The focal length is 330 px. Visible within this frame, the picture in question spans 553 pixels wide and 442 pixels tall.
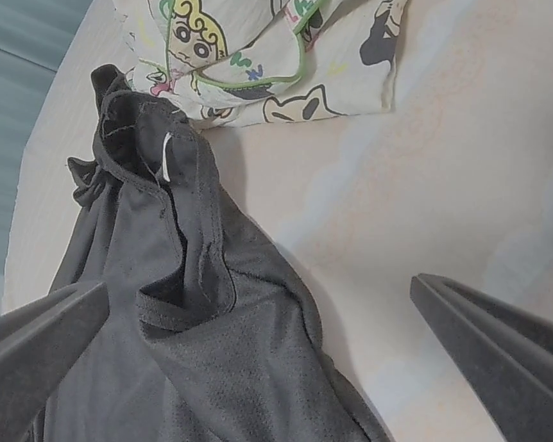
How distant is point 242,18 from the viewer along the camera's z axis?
0.13 meters

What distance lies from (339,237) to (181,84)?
0.13 metres

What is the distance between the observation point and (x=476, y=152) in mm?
103

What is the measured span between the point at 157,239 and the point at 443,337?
0.19 meters

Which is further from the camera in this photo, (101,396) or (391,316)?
(101,396)

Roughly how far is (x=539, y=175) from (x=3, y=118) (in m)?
1.96

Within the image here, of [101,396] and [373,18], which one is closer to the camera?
[373,18]

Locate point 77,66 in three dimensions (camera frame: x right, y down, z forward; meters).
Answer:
(-0.490, -0.352, 0.664)

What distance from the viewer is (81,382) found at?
291mm

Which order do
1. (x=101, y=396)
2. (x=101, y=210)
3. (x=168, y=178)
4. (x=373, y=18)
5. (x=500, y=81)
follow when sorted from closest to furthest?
(x=500, y=81)
(x=373, y=18)
(x=168, y=178)
(x=101, y=396)
(x=101, y=210)

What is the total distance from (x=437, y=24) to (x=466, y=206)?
2.92 inches

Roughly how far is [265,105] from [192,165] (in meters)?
0.06

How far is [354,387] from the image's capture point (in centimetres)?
12.3

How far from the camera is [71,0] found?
1.08 metres

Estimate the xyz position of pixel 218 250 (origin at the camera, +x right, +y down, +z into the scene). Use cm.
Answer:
(-2.8, 1.5, 16.7)

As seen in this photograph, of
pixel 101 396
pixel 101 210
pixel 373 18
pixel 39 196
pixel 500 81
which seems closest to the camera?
pixel 500 81

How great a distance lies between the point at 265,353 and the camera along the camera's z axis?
0.455ft

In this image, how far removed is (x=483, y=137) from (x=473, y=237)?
3.4cm

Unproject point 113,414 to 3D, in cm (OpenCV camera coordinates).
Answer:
(-11.9, 15.7, 23.5)

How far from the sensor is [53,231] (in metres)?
0.46

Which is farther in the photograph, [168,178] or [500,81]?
[168,178]

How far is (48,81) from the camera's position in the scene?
129.2cm

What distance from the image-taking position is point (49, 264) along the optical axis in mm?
450
